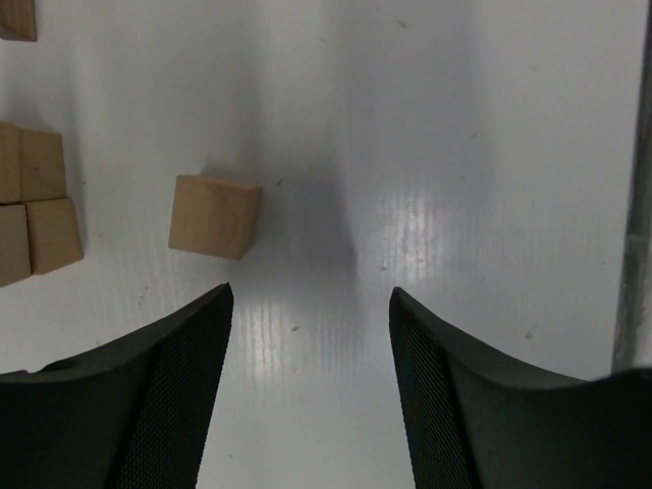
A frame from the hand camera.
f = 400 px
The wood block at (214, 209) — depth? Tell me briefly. Approximately 15.7 cm.
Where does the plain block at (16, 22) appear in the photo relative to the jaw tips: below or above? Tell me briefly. In the photo, the plain block at (16, 22) is above the jaw tips.
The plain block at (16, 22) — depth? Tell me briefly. Approximately 16.2 cm.
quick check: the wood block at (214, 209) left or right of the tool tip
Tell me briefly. Hmm, left.
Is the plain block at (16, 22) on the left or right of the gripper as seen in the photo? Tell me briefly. Easy: left.
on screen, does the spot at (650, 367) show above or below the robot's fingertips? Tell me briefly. In the picture, the spot at (650, 367) is below the robot's fingertips.
